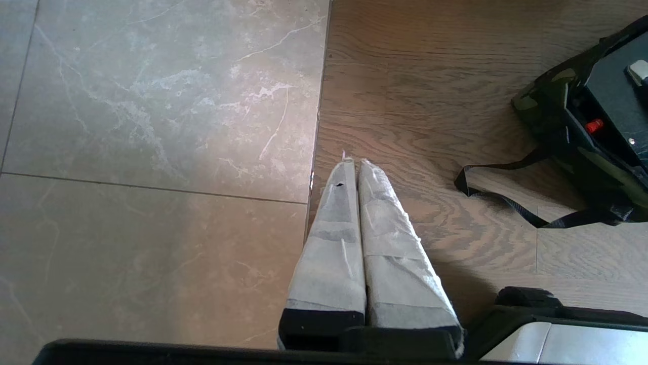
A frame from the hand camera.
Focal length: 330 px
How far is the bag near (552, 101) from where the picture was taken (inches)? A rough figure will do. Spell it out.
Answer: Twenty-two inches.
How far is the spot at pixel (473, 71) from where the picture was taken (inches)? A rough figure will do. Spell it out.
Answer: Twenty-six inches.
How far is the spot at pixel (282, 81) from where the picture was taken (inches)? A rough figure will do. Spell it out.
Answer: Twenty-six inches.
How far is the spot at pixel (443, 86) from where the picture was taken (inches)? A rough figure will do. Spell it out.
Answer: Twenty-six inches.
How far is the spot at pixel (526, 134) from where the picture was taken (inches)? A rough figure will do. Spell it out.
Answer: Twenty-five inches.
